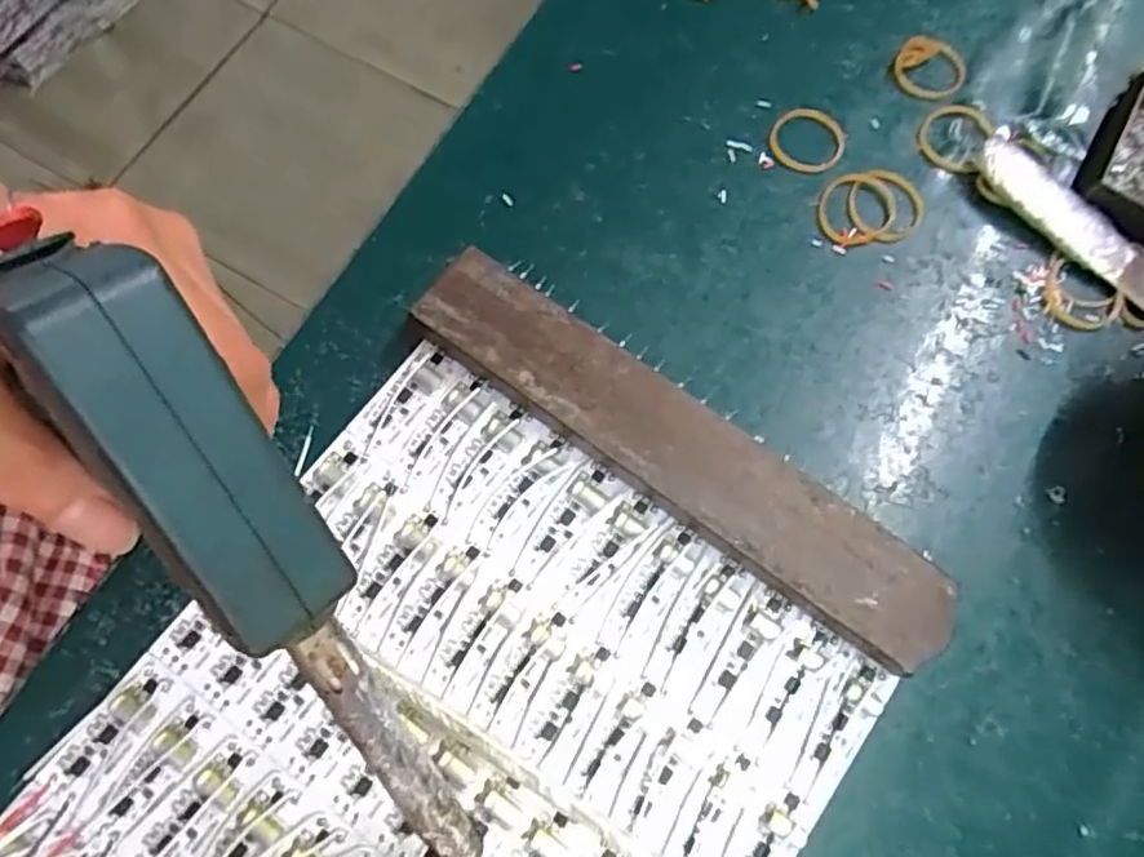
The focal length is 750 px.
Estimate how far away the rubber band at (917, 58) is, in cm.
29.9
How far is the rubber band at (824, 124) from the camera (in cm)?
29.2
